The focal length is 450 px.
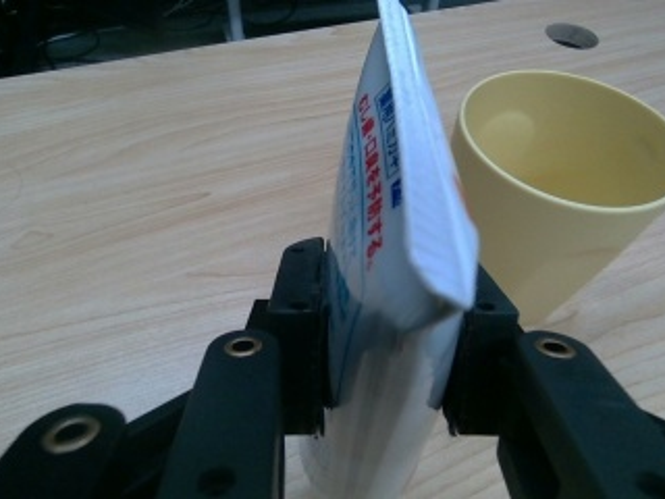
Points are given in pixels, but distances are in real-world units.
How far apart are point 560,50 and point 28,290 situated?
1.507 feet

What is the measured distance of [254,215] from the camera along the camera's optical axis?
274 mm

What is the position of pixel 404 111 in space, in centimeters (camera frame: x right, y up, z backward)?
(1.2, 2.4, -7.7)

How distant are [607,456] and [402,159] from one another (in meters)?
0.048

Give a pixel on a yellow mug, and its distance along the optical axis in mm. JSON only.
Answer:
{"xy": [564, 177], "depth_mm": 226}

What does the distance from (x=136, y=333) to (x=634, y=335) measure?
25.6cm

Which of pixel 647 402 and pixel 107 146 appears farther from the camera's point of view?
pixel 107 146

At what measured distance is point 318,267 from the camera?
0.098 m

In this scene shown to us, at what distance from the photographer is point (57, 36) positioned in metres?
1.548

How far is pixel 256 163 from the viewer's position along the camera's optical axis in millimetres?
302

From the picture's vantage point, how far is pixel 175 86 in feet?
1.151

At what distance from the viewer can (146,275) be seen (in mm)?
244

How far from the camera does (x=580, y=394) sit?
0.202ft

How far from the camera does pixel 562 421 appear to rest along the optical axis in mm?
57

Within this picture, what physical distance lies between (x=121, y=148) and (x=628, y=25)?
0.488 meters

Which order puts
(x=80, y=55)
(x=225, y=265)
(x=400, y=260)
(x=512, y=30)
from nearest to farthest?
(x=400, y=260), (x=225, y=265), (x=512, y=30), (x=80, y=55)

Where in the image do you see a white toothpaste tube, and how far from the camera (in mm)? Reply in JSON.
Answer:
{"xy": [397, 219], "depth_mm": 68}

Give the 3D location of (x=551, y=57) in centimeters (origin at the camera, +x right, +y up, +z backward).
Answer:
(19.8, 17.4, -40.7)

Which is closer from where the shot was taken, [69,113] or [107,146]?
[107,146]
